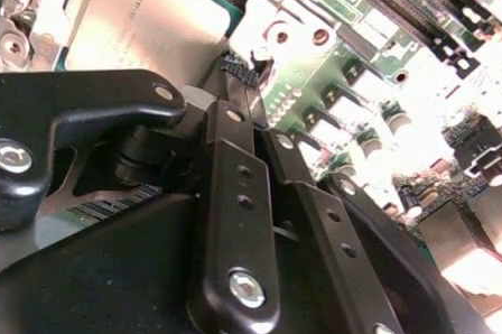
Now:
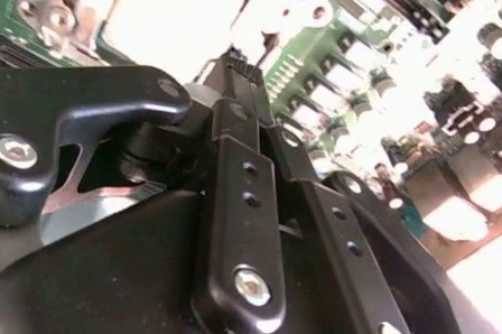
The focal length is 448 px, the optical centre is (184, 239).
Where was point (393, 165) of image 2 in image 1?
[406, 208]
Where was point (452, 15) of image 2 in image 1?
[480, 42]
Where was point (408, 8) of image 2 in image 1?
[427, 33]
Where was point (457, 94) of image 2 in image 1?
[482, 131]
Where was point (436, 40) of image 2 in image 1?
[461, 72]
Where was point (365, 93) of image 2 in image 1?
[374, 128]
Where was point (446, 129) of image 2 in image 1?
[469, 171]
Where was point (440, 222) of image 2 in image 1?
[460, 274]
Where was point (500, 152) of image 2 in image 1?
out of view
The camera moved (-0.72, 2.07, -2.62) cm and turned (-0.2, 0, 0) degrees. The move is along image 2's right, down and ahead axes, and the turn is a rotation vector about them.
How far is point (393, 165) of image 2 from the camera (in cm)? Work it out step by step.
In image 1: (406, 208)
Lens distortion: small
Corrected for the turn = (406, 208) rotated by (0.2, 0, 0) degrees = (406, 206)
Disparity in y = 206 - 165 = 41 px
Pixels from centre = 206 - 239 = -33 px
Depth = (focal length · move down - pixels from centre · move ahead) / disparity = (448 · 2.07 - (-33) · (-2.62)) / 41 = (927.36 - 86.46) / 41 = 840.9 / 41 = 20.5 cm
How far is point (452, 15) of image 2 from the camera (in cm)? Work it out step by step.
In image 1: (480, 42)
Lens distortion: too large to triangulate
Depth by eye ≈ 15.4 cm
